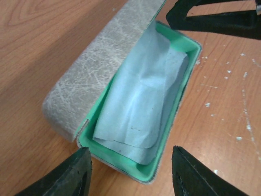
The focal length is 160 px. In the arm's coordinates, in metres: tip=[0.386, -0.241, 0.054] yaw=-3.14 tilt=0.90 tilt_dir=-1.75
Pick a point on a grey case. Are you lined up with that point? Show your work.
Grey case: at (119, 164)
Going straight down, the gripper lands at: (122, 161)
Offset right in the image ≈ -0.003 m
Offset up in the image ≈ -0.003 m
Image right, in the arm's axes = (cos(yaw), sin(yaw)) = (cos(-3.14), sin(-3.14)) = (-1.000, -0.002)
Image up, in the arm's axes = (-sin(yaw), cos(yaw)) = (0.002, -1.000)
Move = offset right * image right + offset up * image up = -0.003 * (-1.000, -0.002) + (-0.003) * (0.002, -1.000) = (0.003, 0.003) m
New position = tip + move = (0.386, -0.241) + (0.003, 0.003) = (0.389, -0.238) m
Distance to move = sqrt(0.003^2 + 0.003^2) = 0.004 m
Lined up (within 0.02 m)? 0.004 < 0.02, so yes
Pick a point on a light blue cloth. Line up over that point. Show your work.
Light blue cloth: at (139, 106)
Going straight down, the gripper lands at: (122, 161)
Offset right in the image ≈ 0.015 m
Offset up in the image ≈ 0.049 m
Image right, in the arm's axes = (cos(yaw), sin(yaw)) = (cos(-3.14), sin(-3.14)) = (-1.000, -0.002)
Image up, in the arm's axes = (-sin(yaw), cos(yaw)) = (0.002, -1.000)
Move = offset right * image right + offset up * image up = 0.015 * (-1.000, -0.002) + 0.049 * (0.002, -1.000) = (-0.015, -0.049) m
New position = tip + move = (0.386, -0.241) + (-0.015, -0.049) = (0.371, -0.290) m
Distance to move = sqrt((-0.015)^2 + (-0.049)^2) = 0.051 m
Lined up before the move (within 0.02 m)? 0.051 >= 0.02, so no
